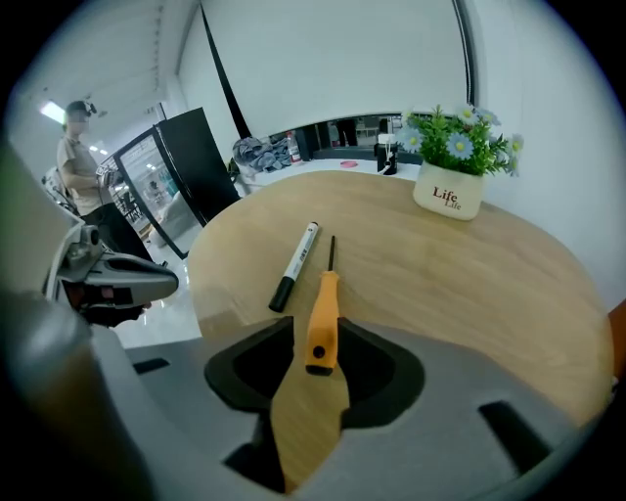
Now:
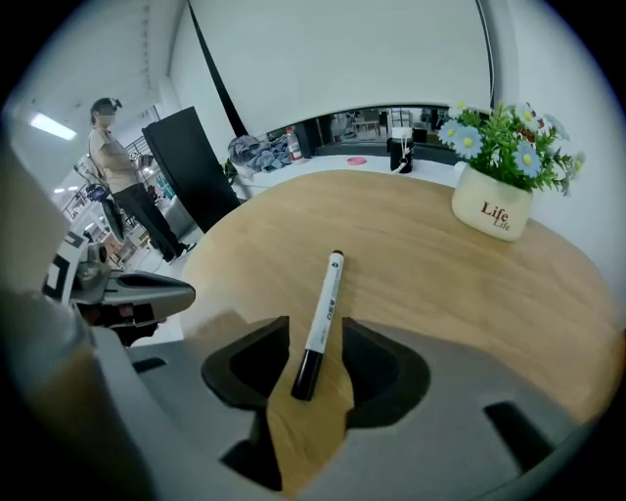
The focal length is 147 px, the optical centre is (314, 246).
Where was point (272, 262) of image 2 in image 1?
[267, 234]
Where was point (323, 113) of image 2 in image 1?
[322, 119]
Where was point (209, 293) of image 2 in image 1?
[216, 257]
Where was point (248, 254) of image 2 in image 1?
[249, 230]
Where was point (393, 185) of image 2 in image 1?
[371, 181]
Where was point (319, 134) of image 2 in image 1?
[317, 139]
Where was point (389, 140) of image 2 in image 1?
[376, 145]
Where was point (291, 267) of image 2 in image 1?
[282, 236]
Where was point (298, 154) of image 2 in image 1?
[297, 156]
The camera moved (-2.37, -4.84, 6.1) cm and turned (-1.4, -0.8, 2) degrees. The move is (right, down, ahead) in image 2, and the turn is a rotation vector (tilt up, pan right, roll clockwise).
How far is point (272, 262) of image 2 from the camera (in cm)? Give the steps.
Same point in image 1: (267, 234)
Lens distortion: small
With the camera's turn undone = (267, 234) rotated by (1.4, 0.8, -2) degrees = (269, 232)
Shift in y = 232 - 262 = -30 px
Pixels from centre = 232 - 246 = -14 px
Depth = (focal length × move down - pixels from centre × move ahead) / shift = (147 × (-4.84) - (-14) × 6.1) / (-30) = (-711.48 - (-85.4)) / (-30) = -626.08 / (-30) = 20.9 cm
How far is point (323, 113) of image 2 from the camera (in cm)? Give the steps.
Same point in image 1: (322, 119)
Lens distortion: too large to triangulate
Depth by eye ≈ 56.8 cm
